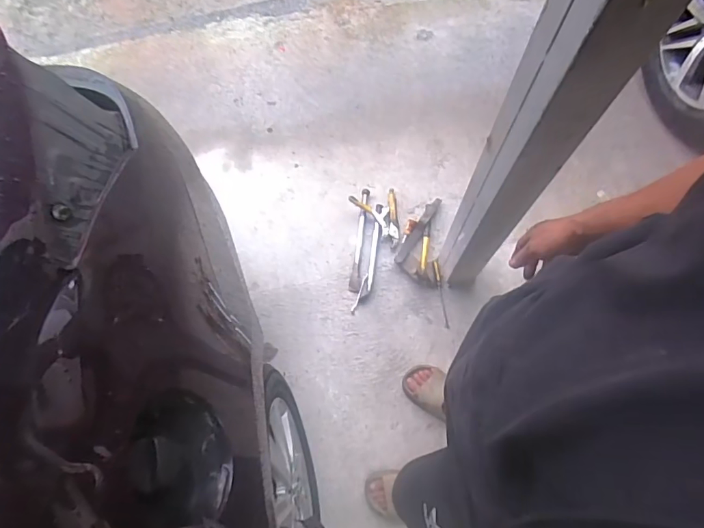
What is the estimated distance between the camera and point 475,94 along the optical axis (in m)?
1.774

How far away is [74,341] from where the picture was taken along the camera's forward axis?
48.3 cm

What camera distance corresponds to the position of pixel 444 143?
68.54 inches

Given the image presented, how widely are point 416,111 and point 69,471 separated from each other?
1.684 meters

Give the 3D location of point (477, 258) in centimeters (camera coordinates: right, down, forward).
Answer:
(34.8, -1.7, 124.9)

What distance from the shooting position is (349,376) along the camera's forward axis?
1.410 meters

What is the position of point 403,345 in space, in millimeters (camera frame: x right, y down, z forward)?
(164, 257, 1441)

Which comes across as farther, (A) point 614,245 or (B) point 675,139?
(B) point 675,139

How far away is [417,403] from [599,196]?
3.208ft

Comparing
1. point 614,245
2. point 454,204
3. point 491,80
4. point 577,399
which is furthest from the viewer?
point 491,80

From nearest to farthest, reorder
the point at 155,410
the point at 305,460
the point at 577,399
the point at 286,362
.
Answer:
the point at 577,399 → the point at 155,410 → the point at 305,460 → the point at 286,362

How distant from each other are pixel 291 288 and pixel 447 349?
1.786ft

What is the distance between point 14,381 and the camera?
42.0cm

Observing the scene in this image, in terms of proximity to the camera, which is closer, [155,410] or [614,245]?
[614,245]

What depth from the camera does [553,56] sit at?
54.9 centimetres

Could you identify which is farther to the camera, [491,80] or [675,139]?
[491,80]

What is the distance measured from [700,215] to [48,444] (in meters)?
0.556

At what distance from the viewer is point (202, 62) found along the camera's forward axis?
1942 millimetres

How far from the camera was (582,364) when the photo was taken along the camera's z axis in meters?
0.321

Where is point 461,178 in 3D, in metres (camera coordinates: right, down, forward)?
(0.406, -0.320, 1.666)

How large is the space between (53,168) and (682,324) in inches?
25.67

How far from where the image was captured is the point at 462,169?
1687 millimetres

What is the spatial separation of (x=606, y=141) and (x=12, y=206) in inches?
68.94
